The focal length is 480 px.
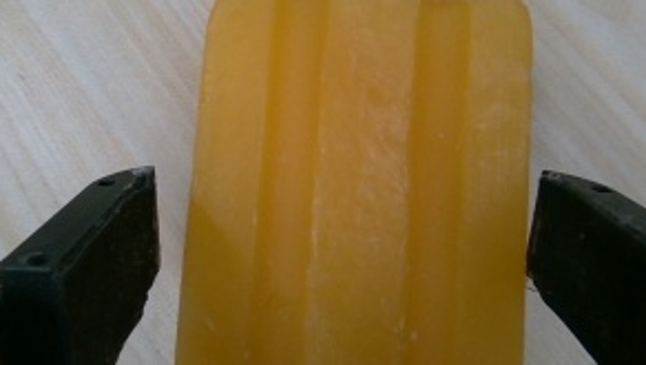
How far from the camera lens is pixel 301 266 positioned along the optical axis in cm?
10.2

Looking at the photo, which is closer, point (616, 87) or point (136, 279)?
point (136, 279)

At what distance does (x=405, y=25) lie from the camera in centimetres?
10.6

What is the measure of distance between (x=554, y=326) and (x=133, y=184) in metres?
0.115

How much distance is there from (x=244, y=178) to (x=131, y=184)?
0.084 feet

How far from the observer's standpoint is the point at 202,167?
10.3 cm

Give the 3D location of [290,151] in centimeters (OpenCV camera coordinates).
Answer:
(-0.7, -0.7, 10.4)

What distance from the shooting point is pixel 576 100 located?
0.446ft

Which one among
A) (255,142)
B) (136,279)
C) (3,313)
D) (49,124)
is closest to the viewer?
(3,313)

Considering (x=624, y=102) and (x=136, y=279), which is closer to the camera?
(x=136, y=279)

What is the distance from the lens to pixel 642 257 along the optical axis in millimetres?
70

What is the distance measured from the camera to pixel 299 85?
4.12 inches

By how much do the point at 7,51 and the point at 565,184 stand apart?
140 millimetres

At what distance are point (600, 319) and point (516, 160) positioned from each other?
0.031m

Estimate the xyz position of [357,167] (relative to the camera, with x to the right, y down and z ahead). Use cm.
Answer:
(0.7, -0.3, 10.4)

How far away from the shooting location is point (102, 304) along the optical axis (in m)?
0.071

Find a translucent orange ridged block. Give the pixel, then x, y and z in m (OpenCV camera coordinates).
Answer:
[359,213], at (0.008, 0.006, 0.103)

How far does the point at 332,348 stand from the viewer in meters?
0.101
